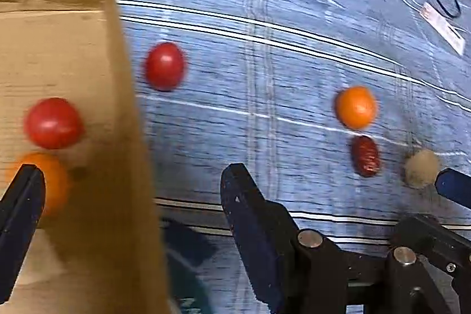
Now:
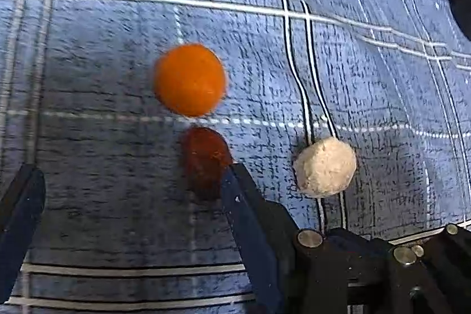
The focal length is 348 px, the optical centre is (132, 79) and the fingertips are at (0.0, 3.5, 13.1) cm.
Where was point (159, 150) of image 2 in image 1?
[339, 148]
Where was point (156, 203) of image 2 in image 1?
[340, 178]
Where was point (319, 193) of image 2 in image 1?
[416, 186]
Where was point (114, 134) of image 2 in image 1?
[316, 136]
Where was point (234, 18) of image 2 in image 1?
[369, 75]
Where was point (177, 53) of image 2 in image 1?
[350, 91]
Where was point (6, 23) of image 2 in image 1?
[243, 57]
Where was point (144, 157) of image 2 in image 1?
[332, 151]
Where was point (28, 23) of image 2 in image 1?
[258, 60]
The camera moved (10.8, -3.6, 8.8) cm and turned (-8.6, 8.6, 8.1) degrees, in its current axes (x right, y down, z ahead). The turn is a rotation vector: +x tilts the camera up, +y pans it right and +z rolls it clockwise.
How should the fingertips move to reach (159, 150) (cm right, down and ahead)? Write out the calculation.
In image 1: (339, 148)
Lens distortion: too large to triangulate
Depth by eye: about 15.4 cm
Right of the camera = (x - centre x) * depth / focal length = (159 - 132) * 15.4 / 348 = 1.2 cm
Down from the camera = (y - centre y) * depth / focal length = (150 - 79) * 15.4 / 348 = 3.1 cm
Offset = (right, down, depth) - fingertips = (1.2, 3.1, 15.4) - (0.0, 3.5, 13.1) = (1.2, -0.4, 2.3) cm
Between the fingers? no
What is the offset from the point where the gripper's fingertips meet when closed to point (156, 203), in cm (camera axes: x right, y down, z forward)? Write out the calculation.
In image 1: (340, 178)
Lens distortion: too large to triangulate
Depth by eye: about 14.2 cm
Right of the camera: about 1.0 cm
Down from the camera: about 5.3 cm
Offset = (right, down, depth) - fingertips = (1.0, 5.3, 14.2) - (0.0, 3.5, 13.1) = (1.0, 1.8, 1.1) cm
Between the fingers? no
